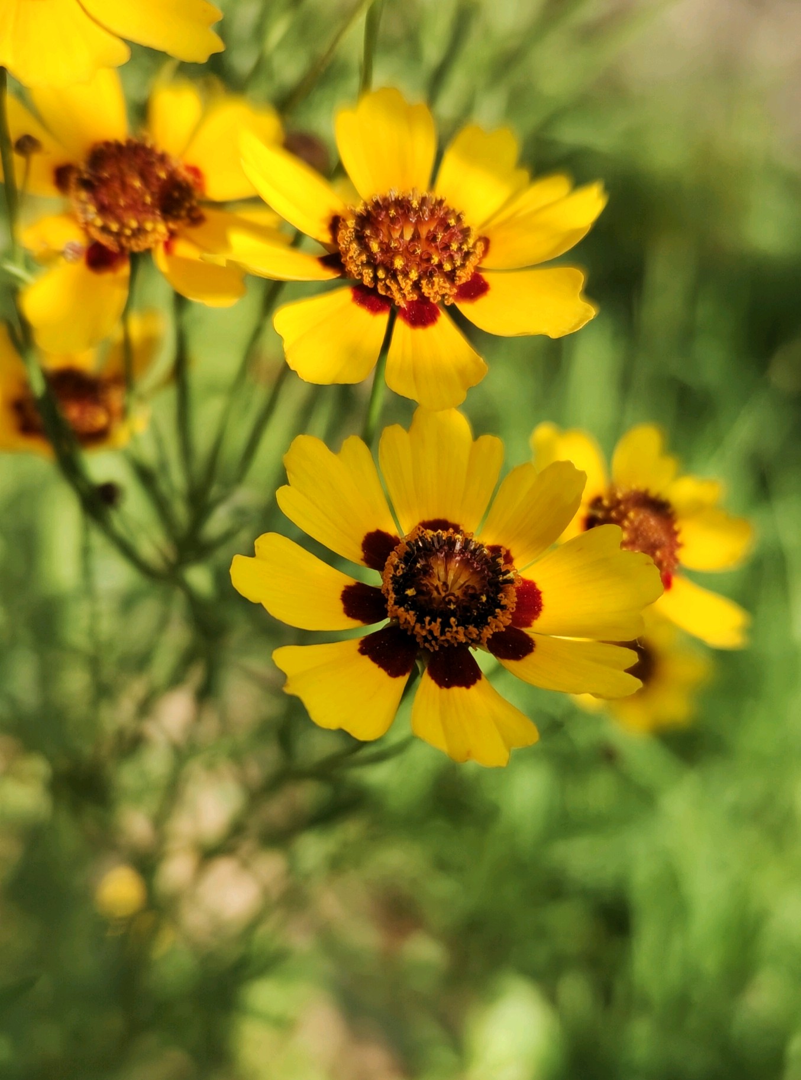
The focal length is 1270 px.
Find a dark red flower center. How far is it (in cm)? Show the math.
Location: (408, 246)
Edges: (332, 231), (480, 261)
Apparent size = sqrt((480 - 332)^2 + (261 - 231)^2) = 151 px
Physical size: about 1.2 cm
Distance = focal length * physical size / apparent size = 1270 * 1.2 / 151 = 10.1 cm
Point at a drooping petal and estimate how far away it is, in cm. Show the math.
Location: (303, 588)
Edges: (233, 559), (384, 618)
Apparent size = sqrt((384 - 233)^2 + (618 - 559)^2) = 162 px
Physical size: about 1.2 cm
Distance = focal length * physical size / apparent size = 1270 * 1.2 / 162 = 9.4 cm
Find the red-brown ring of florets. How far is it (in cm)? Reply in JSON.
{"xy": [640, 525], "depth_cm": 11.9}
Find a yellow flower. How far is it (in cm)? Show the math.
Location: (445, 587)
Edges: (234, 558), (639, 632)
Apparent size = sqrt((639 - 234)^2 + (632 - 558)^2) = 412 px
Physical size: about 3.2 cm
Distance = focal length * physical size / apparent size = 1270 * 3.2 / 412 = 9.9 cm
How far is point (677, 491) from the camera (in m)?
0.129
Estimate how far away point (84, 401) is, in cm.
12.5
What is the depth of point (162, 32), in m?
0.086
